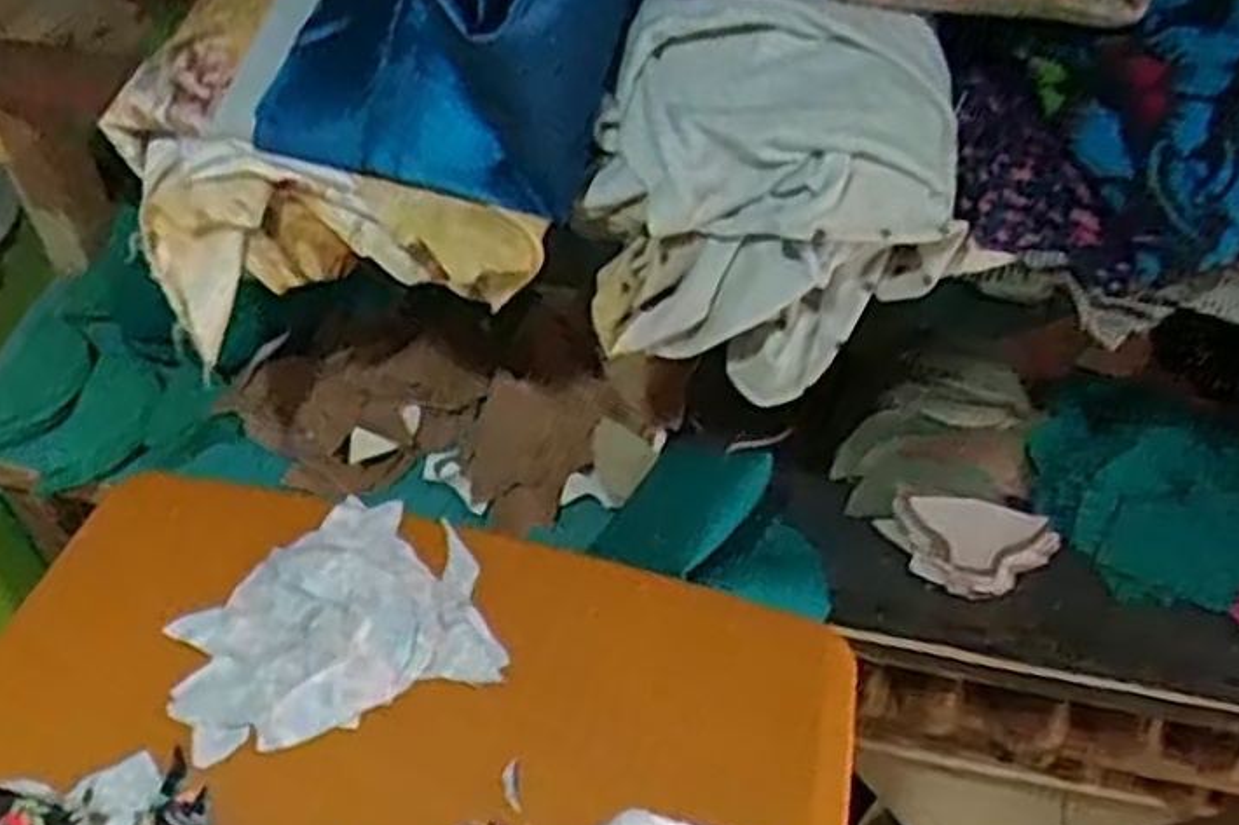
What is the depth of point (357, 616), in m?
0.676
